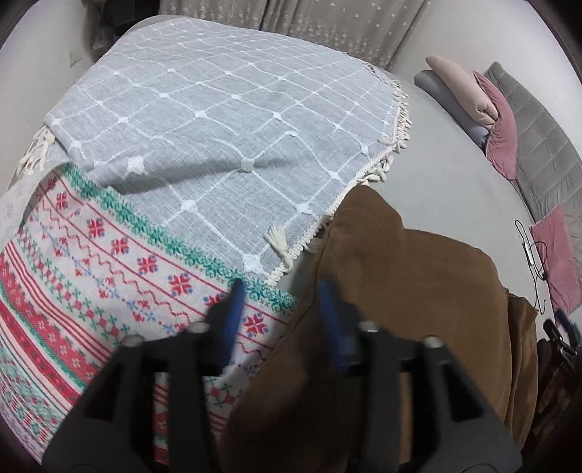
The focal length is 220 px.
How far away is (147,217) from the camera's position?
0.441 ft

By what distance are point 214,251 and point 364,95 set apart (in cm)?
48.5

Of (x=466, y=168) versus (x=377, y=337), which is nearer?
(x=377, y=337)

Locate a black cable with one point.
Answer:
(533,268)

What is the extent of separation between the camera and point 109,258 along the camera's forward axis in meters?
0.110

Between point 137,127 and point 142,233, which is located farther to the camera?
point 137,127

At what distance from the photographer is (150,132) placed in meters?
0.165

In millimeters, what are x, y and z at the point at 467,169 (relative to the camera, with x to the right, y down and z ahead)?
(553, -182, 474)

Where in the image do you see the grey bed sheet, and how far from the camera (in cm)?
(454,170), 40.8 cm

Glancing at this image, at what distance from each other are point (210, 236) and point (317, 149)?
6.08 inches

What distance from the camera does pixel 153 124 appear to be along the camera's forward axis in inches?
6.86

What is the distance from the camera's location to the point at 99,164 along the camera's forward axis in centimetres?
12.6

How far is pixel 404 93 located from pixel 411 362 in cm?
90.0

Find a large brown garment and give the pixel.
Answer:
[400,298]

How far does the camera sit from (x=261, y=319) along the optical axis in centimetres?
13.2

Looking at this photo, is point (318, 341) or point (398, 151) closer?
point (318, 341)

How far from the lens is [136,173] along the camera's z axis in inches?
5.43

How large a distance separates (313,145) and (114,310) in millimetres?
237

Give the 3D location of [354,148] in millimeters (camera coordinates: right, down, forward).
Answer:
(93, -106, 263)

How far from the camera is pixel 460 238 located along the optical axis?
26.6 cm

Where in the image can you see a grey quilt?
(545, 145)
